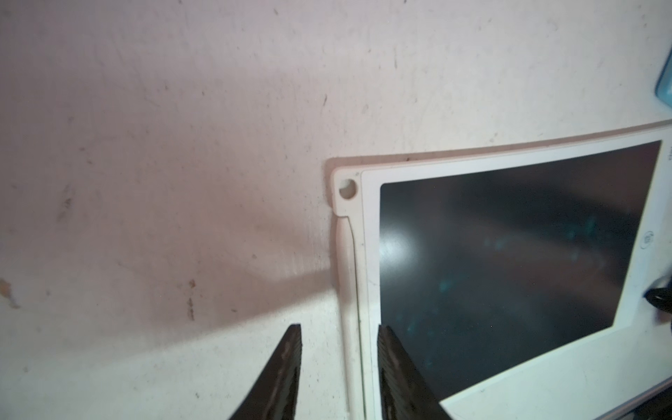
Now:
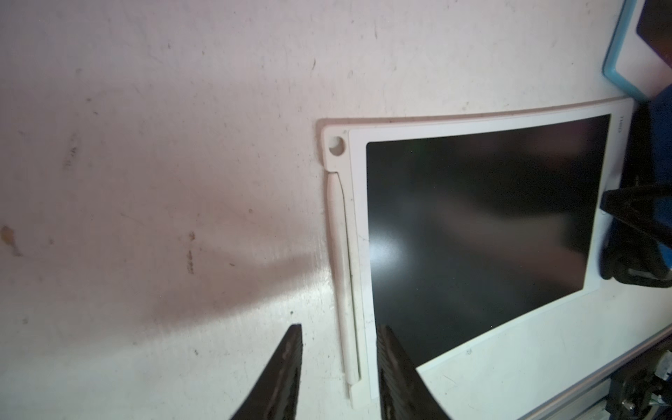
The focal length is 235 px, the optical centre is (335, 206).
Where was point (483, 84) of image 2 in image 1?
[516, 112]
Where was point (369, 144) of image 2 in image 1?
[383, 185]
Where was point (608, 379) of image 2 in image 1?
[632, 413]
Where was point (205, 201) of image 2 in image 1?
[206, 248]
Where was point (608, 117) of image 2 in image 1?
[658, 143]
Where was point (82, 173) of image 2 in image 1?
[77, 224]
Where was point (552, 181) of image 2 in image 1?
[588, 214]
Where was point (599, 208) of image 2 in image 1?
[638, 242]
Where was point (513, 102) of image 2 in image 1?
[548, 131]
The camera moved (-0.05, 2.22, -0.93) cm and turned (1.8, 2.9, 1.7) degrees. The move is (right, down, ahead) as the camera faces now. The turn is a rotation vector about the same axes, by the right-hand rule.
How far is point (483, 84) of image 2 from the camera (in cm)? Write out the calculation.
Match in image 1: (516, 112)
Lens distortion: small, but non-square pixels can throw off triangulation
Depth ≈ 13.4 cm
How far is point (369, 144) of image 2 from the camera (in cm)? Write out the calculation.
Match in image 1: (383, 185)
Lens distortion: small
Corrected for the turn = (383, 185) rotated by (-1.8, -2.9, -1.7) degrees = (370, 191)
Shift in y = 191 − 144 = 47 px
Pixels from centre = 191 − 206 = -15 px
Depth = (focal length × move down − pixels from centre × move ahead) ÷ shift = (235 × 2.22 − (-15) × (-0.93)) ÷ 47 = (521.7 − 13.95) ÷ 47 = 507.75 ÷ 47 = 10.8 cm
